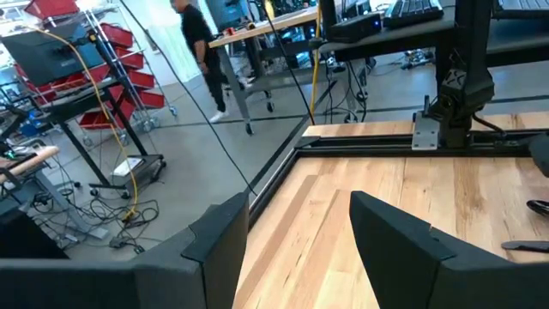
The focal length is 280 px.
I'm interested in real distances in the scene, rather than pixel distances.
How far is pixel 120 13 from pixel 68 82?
1.915 m

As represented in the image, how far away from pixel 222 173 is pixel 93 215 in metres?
1.213

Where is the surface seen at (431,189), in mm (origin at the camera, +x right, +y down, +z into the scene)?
(293, 61, 524)

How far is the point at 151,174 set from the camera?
9.256 ft

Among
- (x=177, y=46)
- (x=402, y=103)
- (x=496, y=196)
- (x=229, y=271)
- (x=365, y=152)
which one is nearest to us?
(x=229, y=271)

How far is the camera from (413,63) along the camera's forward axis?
3365 millimetres

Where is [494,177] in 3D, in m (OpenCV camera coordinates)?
(0.399, 0.037, 0.503)

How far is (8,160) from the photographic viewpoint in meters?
1.812

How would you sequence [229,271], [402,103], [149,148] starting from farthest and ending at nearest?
1. [149,148]
2. [402,103]
3. [229,271]

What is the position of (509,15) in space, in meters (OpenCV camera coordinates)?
(0.555, -0.339, 0.657)

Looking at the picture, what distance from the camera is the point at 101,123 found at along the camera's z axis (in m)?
3.943

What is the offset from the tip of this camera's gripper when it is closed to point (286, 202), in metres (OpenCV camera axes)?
(0.012, 0.081, 0.508)

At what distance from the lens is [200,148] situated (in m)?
3.130

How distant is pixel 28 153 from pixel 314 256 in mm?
2215

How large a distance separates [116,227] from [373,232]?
2592 mm

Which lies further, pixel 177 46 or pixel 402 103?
pixel 177 46

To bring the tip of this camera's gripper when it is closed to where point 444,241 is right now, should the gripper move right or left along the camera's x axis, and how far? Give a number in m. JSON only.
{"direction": "right", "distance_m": 0.030}

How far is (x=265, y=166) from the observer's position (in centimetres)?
238.5

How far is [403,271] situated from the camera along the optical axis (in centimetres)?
7.0

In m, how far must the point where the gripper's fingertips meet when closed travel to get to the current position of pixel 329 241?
0.412

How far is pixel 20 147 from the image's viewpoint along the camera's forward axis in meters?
2.074

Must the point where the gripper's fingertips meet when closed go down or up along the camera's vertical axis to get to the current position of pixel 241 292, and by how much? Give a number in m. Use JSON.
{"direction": "down", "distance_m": 0.203}

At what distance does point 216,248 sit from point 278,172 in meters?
0.645

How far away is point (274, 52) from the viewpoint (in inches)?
126.13

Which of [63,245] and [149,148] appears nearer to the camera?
[63,245]

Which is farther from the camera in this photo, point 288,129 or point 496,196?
point 288,129

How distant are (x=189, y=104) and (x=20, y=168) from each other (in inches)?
125.76
